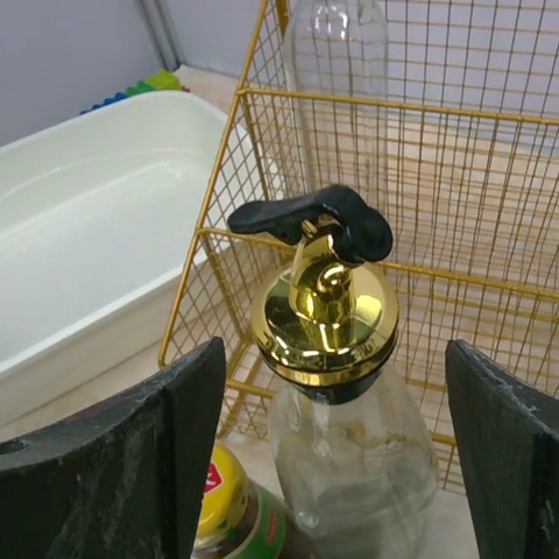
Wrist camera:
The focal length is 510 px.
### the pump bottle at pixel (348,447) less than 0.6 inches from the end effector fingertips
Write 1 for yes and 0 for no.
0

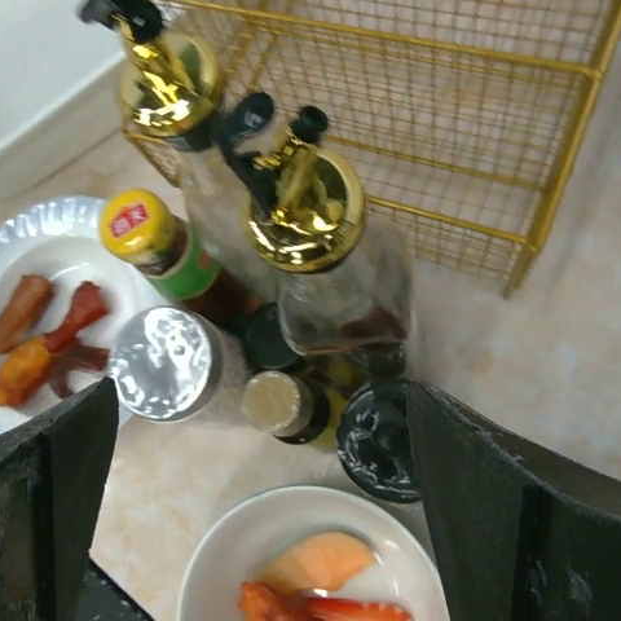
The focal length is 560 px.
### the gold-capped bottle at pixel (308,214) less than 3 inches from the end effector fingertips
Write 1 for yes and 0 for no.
1

